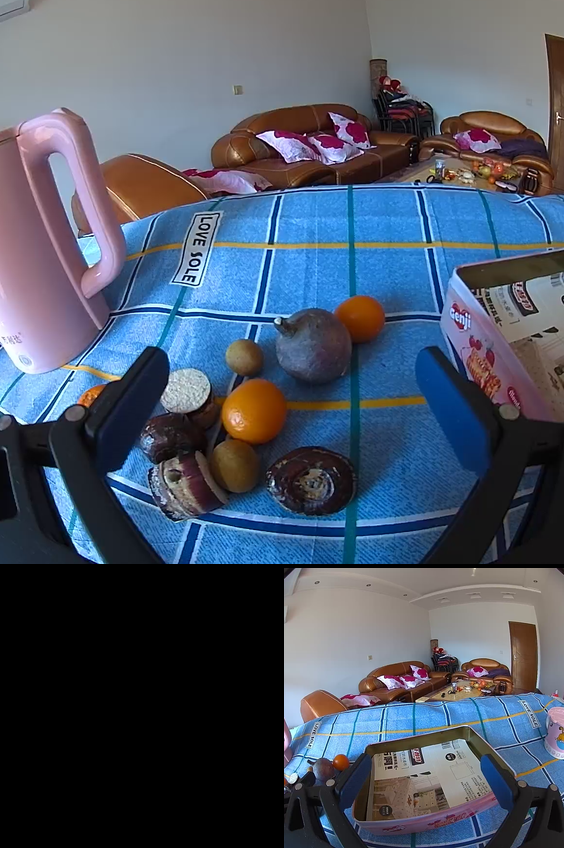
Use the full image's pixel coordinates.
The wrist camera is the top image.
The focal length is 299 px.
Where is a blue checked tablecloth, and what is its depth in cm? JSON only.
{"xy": [310, 233], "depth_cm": 29.0}
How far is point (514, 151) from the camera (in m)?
2.309
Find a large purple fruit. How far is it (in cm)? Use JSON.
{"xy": [313, 345], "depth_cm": 16.5}
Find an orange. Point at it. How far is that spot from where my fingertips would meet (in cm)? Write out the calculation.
Where the fingertips would meet: pixel (290, 341), depth ≈ 13.1 cm
Orange: pixel (360, 318), depth ≈ 19.8 cm
Ahead = object depth - fingertip depth = 19.8 - 13.1 = 6.7 cm
Right of the fingertips ≈ 4.8 cm
Down from the fingertips ≈ 0.3 cm
Distance = √(ahead² + right² + down²) = √(6.7² + 4.8² + 0.3²) = 8.2 cm
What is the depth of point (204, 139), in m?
2.212
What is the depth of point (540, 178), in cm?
203.7
